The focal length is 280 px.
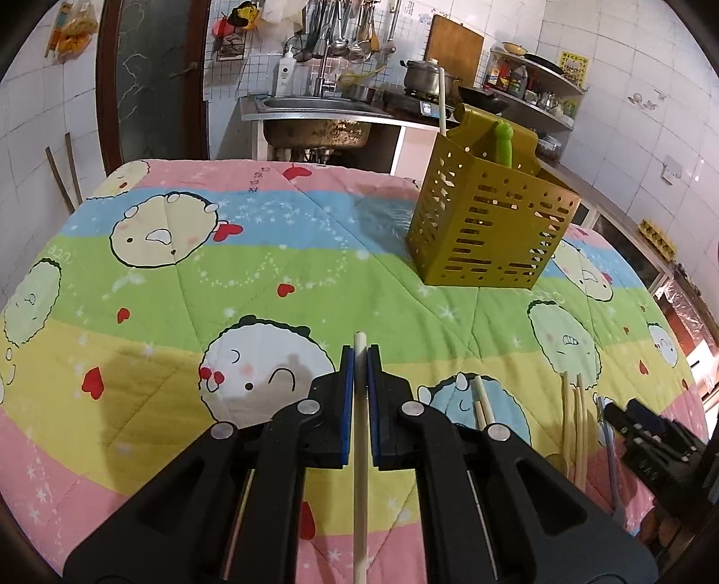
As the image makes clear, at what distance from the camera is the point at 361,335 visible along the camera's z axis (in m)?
0.131

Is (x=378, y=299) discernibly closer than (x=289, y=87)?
Yes

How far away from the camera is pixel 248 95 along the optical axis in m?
1.069

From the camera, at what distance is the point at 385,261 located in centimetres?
26.4

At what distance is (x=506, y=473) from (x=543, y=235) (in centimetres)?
26.4

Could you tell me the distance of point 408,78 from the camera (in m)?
1.055

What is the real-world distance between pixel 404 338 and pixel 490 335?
8.3cm

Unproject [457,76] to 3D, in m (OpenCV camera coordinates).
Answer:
(0.632, -1.354, 1.331)

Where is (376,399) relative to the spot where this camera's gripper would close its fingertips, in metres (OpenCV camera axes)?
(0.005, 0.000, -0.051)

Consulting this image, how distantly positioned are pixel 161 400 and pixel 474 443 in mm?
175

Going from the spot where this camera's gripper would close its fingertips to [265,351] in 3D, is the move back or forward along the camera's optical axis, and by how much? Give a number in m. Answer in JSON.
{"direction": "forward", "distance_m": 0.049}

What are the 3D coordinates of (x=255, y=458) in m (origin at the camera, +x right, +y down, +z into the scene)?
(-0.027, 0.046, 0.059)

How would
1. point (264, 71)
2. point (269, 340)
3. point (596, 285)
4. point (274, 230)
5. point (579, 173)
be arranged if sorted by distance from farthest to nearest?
point (579, 173) > point (264, 71) > point (596, 285) > point (274, 230) > point (269, 340)

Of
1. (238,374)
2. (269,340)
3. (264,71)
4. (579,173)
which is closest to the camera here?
(238,374)

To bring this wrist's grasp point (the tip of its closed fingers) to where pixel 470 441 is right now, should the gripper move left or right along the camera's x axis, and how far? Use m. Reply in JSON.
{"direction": "right", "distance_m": 0.031}

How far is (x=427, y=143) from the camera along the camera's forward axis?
1110 mm

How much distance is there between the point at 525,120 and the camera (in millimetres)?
1619

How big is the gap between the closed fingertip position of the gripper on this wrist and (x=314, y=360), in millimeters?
62

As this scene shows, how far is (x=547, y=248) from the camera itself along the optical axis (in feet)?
0.813

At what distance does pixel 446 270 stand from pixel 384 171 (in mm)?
1038

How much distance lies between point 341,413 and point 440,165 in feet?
0.734

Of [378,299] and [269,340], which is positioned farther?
[378,299]

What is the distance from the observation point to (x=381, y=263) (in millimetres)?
261

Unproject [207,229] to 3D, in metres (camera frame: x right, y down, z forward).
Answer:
(-0.159, -0.059, 0.256)

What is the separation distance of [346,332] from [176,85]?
151.1 centimetres

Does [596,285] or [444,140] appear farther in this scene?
[596,285]

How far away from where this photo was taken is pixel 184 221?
10.17 inches
